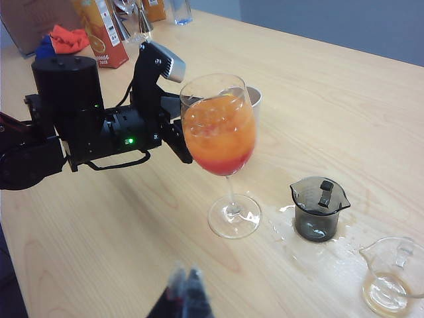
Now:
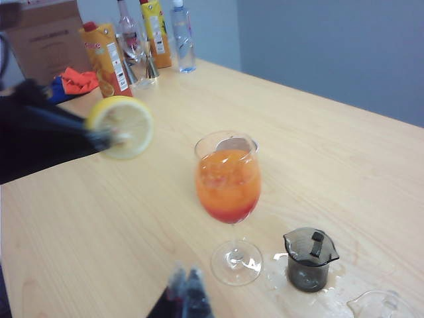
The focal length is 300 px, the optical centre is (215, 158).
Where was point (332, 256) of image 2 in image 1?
[343, 205]
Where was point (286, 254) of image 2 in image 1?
[293, 206]
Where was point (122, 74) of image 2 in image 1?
[113, 28]
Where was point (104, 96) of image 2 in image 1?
[95, 52]
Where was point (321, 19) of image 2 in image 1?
out of view
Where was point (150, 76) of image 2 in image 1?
[143, 30]
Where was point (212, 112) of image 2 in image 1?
[211, 65]
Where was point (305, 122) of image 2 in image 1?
[311, 70]
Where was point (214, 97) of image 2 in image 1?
[212, 49]
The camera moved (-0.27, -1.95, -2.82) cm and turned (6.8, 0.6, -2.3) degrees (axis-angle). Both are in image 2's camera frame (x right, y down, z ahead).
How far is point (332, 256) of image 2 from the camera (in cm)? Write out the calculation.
In image 1: (343, 205)
Lens distortion: small
Without the rotation = (343, 205) rotated by (-6.8, -0.6, 2.3) degrees = (340, 247)
Disparity in y = 247 - 256 = -9 px, too small to triangulate
Depth by eye ≈ 35.6 cm
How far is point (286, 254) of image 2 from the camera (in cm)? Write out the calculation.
In image 1: (293, 206)
Lens distortion: small
Without the rotation = (293, 206) rotated by (-6.8, -0.6, 2.3) degrees = (289, 246)
Disparity in y = 246 - 254 = -8 px, too small to triangulate
Depth by eye ≈ 43.4 cm
